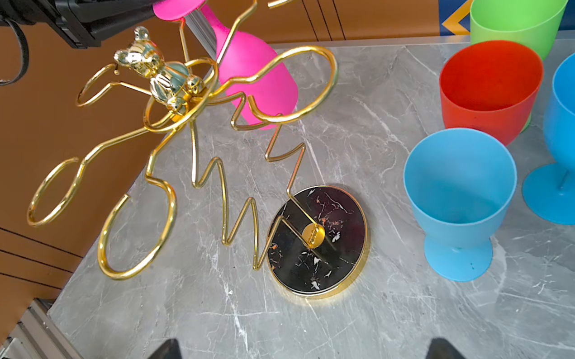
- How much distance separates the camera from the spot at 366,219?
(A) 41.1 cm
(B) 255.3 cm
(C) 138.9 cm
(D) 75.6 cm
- (A)
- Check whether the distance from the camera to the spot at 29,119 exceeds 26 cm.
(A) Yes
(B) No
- (A)
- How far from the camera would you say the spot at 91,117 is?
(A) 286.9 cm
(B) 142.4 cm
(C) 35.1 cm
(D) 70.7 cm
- (D)
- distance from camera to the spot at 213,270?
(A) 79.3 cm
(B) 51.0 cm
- (B)
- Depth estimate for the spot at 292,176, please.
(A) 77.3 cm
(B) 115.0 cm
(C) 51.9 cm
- (C)
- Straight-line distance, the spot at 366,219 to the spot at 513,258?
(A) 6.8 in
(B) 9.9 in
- (A)
